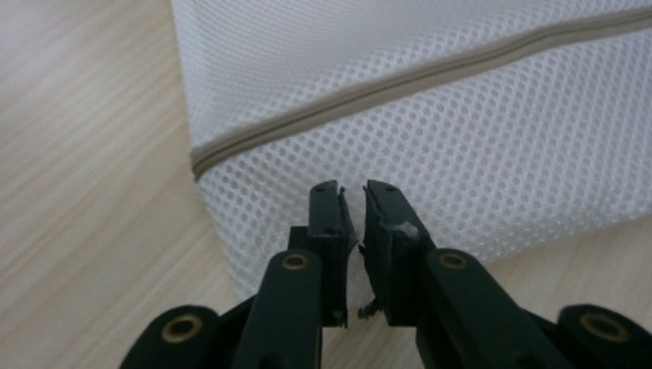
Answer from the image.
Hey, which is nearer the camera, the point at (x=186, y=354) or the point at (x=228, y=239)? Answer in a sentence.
The point at (x=186, y=354) is the nearer one.
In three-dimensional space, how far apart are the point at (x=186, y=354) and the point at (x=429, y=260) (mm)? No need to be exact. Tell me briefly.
Roughly 48 millimetres.
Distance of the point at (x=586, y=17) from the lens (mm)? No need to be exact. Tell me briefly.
Depth: 139 millimetres.
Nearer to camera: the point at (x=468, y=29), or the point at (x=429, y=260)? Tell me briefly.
The point at (x=429, y=260), by the look of it.
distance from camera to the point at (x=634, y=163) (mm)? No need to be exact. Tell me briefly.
Roughly 112 millimetres from the viewpoint.
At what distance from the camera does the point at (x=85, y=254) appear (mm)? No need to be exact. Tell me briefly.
Maybe 128 millimetres.
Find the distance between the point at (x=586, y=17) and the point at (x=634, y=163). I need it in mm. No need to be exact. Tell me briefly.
approx 69 millimetres
